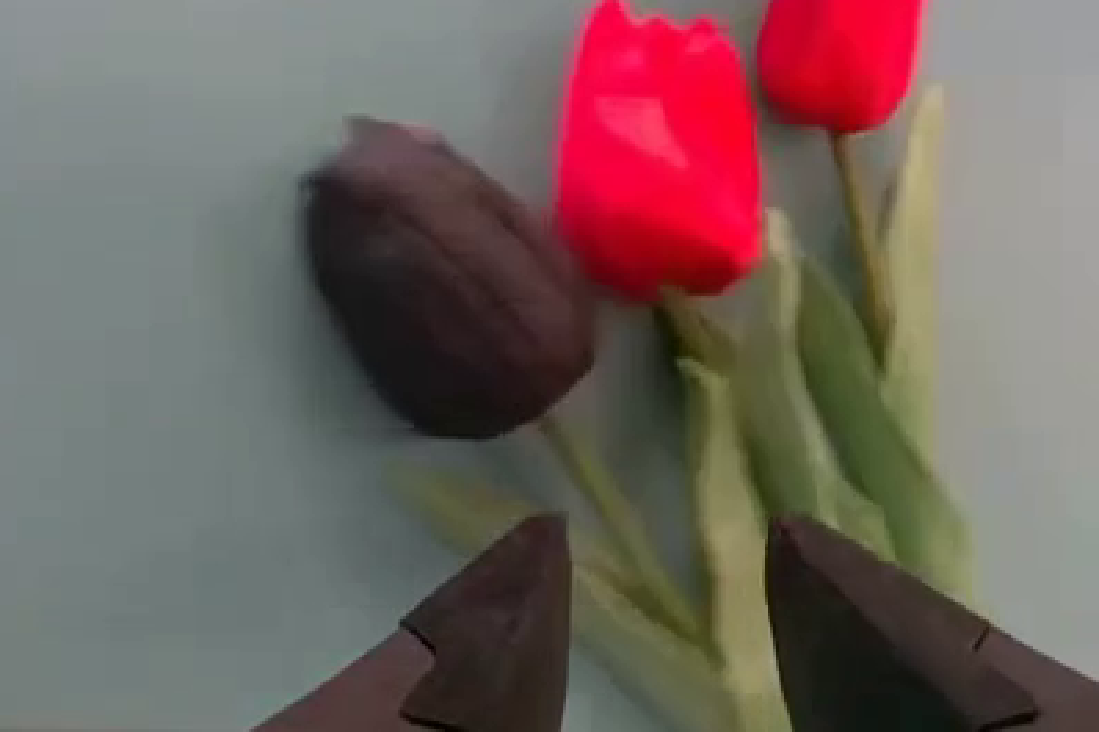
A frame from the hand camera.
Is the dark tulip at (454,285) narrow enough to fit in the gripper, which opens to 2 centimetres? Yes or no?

No.

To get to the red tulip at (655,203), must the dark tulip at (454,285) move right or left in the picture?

Right.

